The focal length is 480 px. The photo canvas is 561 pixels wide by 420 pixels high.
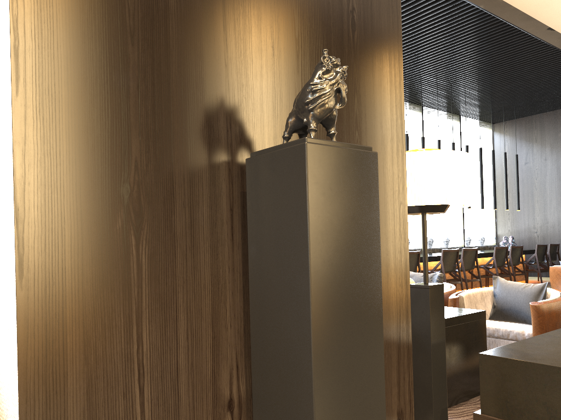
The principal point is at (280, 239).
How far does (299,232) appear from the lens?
109 centimetres

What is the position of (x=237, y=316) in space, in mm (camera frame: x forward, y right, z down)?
(1288, -114, 208)

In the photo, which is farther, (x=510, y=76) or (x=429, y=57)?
(x=510, y=76)

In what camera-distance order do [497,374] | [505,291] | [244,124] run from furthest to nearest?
[505,291]
[497,374]
[244,124]

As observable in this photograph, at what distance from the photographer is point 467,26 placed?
6736 millimetres

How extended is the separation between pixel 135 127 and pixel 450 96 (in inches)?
397

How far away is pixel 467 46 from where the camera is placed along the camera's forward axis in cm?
751

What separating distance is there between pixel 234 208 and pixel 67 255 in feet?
1.43

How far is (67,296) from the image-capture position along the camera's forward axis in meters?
1.03

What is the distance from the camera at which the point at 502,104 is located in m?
10.8

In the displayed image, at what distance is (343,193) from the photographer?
113 centimetres

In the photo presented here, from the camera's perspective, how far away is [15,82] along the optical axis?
38.4 inches

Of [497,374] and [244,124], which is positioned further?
[497,374]

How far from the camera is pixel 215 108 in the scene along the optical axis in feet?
4.14

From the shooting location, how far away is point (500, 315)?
144 inches

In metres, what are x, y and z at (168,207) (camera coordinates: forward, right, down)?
(1.17, -0.27, -0.08)

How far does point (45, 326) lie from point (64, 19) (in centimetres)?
65

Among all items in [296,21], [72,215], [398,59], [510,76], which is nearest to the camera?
[72,215]

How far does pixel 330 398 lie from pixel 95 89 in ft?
2.84

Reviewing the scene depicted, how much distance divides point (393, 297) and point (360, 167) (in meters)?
0.67

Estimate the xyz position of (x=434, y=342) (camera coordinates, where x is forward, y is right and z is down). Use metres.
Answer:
(1.96, 0.62, 0.42)

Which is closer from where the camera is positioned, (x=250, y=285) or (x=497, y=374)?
(x=250, y=285)

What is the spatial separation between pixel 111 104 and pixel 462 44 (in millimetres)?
7494
